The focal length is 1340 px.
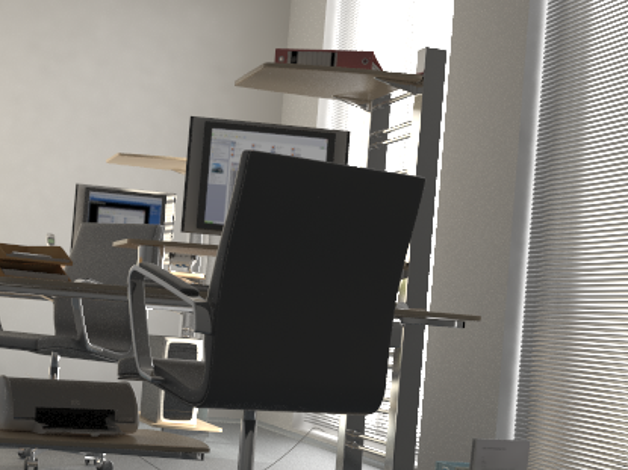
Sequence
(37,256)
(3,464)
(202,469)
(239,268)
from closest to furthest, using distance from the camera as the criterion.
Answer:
(239,268)
(37,256)
(3,464)
(202,469)

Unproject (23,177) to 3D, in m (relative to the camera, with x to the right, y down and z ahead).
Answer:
(-1.82, -0.36, 8.42)

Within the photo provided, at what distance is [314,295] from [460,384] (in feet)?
8.95

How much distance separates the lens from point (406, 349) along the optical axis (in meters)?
4.16

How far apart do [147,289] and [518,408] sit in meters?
2.25

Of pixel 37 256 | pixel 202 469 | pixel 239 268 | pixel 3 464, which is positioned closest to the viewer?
pixel 239 268

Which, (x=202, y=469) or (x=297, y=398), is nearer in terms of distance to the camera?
(x=297, y=398)

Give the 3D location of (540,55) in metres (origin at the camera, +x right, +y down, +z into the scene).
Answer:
(0.93, -0.73, 5.54)

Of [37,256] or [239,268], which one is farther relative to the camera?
[37,256]

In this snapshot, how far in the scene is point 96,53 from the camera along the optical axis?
860 centimetres

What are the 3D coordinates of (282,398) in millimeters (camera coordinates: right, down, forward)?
(-75, 387, 3158)

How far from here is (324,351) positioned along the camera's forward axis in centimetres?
320

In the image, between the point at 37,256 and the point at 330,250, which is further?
the point at 37,256

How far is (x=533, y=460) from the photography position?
205 inches

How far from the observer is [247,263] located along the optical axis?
3.07 meters

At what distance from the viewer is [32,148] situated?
845cm

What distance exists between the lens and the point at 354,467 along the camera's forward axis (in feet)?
15.1

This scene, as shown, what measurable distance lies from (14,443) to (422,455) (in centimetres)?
262

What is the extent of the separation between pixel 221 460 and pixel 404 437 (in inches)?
92.3

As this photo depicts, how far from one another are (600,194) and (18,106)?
4579 mm

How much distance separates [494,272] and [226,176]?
65.5 inches

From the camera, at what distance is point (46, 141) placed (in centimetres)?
848

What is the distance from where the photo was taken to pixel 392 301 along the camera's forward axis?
3.30m
